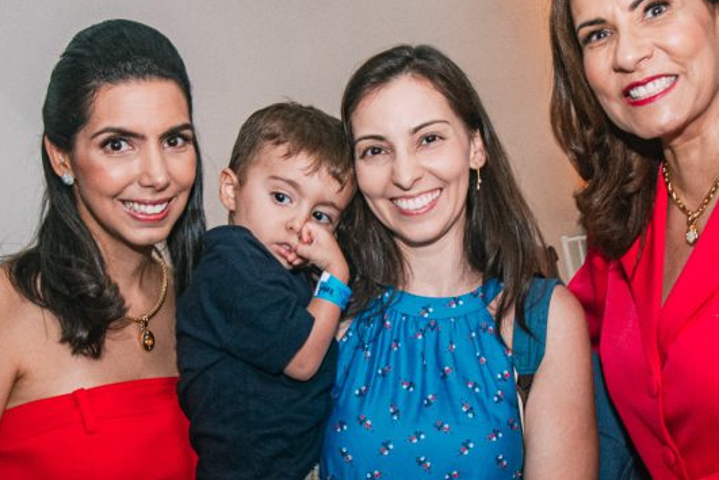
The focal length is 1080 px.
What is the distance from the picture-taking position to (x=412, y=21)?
7.88 m

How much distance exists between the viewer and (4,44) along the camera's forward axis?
468 centimetres

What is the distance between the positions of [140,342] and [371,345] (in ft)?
1.34

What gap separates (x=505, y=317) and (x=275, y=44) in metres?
4.82

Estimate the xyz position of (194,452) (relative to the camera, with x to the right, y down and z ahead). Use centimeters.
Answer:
(-28, 36, 187)

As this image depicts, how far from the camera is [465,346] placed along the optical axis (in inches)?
67.8

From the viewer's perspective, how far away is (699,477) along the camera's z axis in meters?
1.53

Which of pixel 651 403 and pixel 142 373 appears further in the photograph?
pixel 142 373

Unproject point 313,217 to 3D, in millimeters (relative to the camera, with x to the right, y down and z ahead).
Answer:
(-79, -39, 1919)

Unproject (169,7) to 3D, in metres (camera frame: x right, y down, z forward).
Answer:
(-0.94, -1.16, 5.61)

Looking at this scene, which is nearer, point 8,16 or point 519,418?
point 519,418

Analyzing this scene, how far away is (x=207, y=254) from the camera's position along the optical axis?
6.14 ft

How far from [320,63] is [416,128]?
5.08m

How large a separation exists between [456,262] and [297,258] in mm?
282

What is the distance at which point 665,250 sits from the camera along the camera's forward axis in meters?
1.69

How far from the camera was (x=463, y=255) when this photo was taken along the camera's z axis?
6.00 ft

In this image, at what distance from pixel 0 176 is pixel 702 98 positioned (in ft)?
11.8

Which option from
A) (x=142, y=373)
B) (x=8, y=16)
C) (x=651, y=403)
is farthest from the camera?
(x=8, y=16)

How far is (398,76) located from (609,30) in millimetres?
343

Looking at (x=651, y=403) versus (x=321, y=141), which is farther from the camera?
(x=321, y=141)

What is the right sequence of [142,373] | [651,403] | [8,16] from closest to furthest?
1. [651,403]
2. [142,373]
3. [8,16]

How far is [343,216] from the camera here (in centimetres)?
195

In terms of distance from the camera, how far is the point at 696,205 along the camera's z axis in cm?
167
